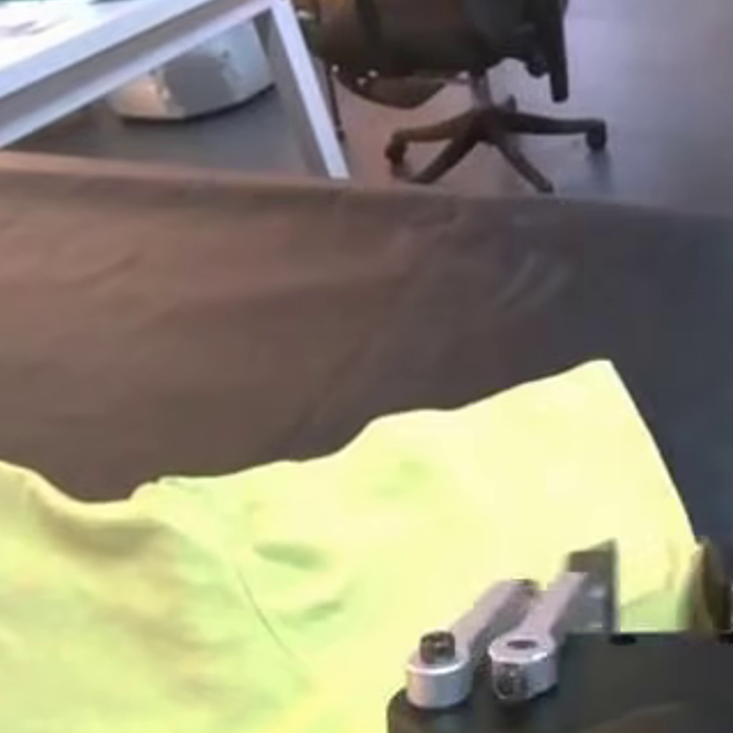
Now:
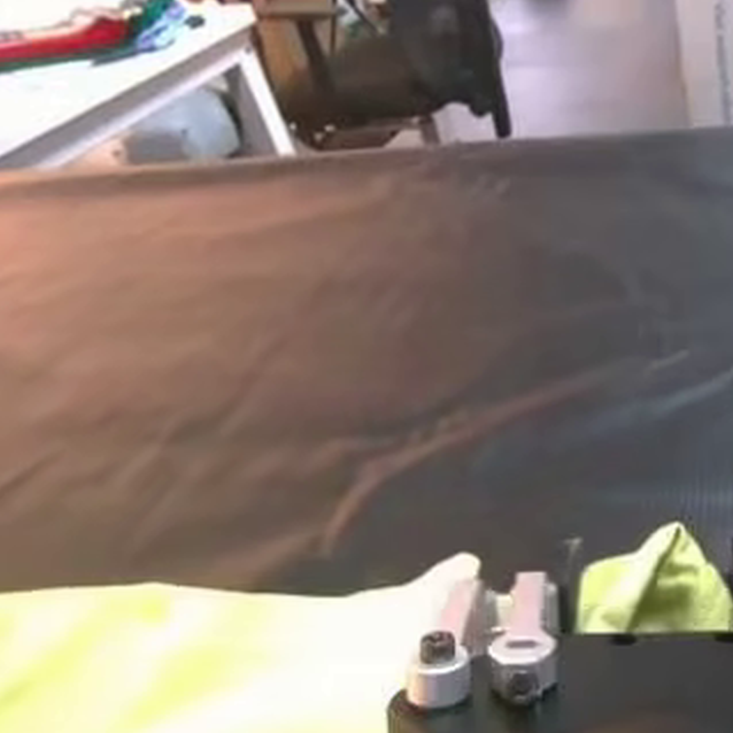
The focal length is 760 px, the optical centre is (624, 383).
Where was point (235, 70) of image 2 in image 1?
[266, 15]
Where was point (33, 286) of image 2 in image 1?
out of view
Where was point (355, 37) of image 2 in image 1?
out of view
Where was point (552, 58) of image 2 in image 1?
[622, 12]
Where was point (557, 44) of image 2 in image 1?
out of view
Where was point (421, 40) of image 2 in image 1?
out of view
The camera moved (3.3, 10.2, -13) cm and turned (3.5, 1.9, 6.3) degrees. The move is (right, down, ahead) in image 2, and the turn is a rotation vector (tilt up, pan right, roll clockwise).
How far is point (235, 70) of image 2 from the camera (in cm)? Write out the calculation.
Match in image 1: (266, 15)
Lens distortion: small
Corrected for the turn = (266, 15) rotated by (-3.5, -1.9, -6.3) degrees = (209, 107)
Shift in y = 107 - 70 = 37 px
Pixels from centre = 107 - 383 = -276 px
Depth = (focal length · move down - pixels from centre · move ahead) / shift = (760 · 10.2 - (-276) · (-13)) / 37 = (7752 - 3588) / 37 = 4164 / 37 = 112.5 cm
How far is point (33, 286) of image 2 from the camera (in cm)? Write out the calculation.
Match in image 1: out of view, so can't triangulate
Depth ≈ 46.6 cm
